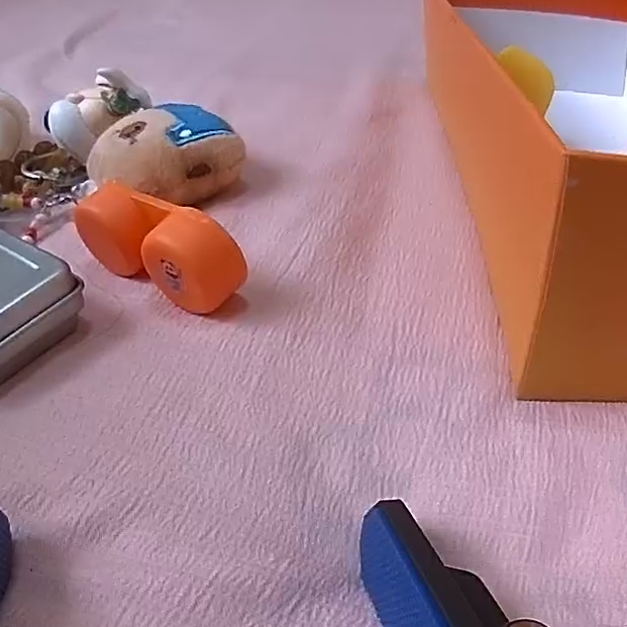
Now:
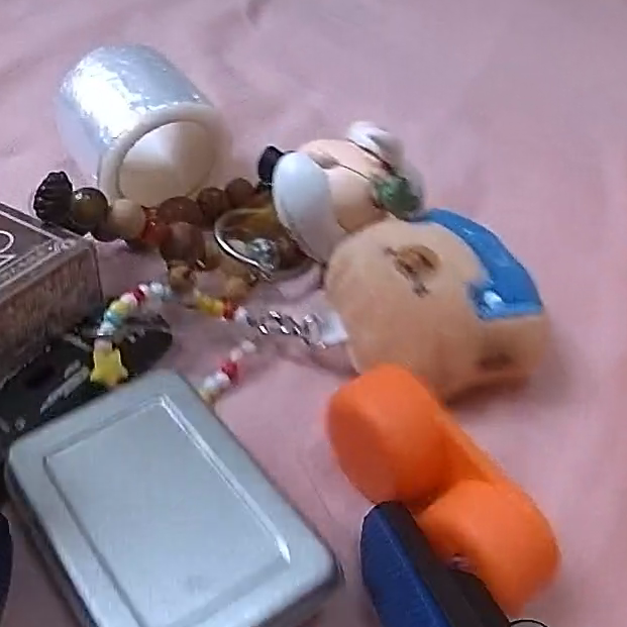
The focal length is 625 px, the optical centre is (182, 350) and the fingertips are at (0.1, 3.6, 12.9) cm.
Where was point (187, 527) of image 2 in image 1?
out of view
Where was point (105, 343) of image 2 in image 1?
out of view
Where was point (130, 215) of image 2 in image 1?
out of view
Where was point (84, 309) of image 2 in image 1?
out of view
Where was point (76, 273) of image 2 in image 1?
out of view
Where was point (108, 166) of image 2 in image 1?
out of view
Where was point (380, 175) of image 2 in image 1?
[109, 94]
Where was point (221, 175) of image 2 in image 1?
[29, 143]
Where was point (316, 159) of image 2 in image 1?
[72, 99]
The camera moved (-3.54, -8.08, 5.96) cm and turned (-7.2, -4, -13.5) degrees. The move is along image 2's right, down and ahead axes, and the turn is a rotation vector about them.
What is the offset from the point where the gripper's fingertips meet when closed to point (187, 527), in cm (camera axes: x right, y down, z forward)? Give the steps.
In image 1: out of view, so can't triangulate
Depth by eye ≈ 10.1 cm
Right of the camera = (x - centre x) · depth / focal length = (187 - 182) · 10.1 / 625 = 0.1 cm
Down from the camera = (y - centre y) · depth / focal length = (527 - 350) · 10.1 / 625 = 2.9 cm
From the fingertips = (right, down, depth) - fingertips = (0.1, 2.9, 10.1) - (0.1, 3.6, 12.9) = (0.0, -0.7, -2.8) cm
Between the fingers? maybe
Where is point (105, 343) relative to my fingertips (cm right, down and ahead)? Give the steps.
In image 1: out of view, so can't triangulate
Depth by eye ≈ 13.5 cm
Right of the camera = (x - centre x) · depth / focal length = (105 - 182) · 13.5 / 625 = -1.7 cm
Down from the camera = (y - centre y) · depth / focal length = (343 - 350) · 13.5 / 625 = -0.2 cm
From the fingertips = (right, down, depth) - fingertips = (-1.7, -0.2, 13.5) - (0.1, 3.6, 12.9) = (-1.8, -3.8, 0.6) cm
Between the fingers? no
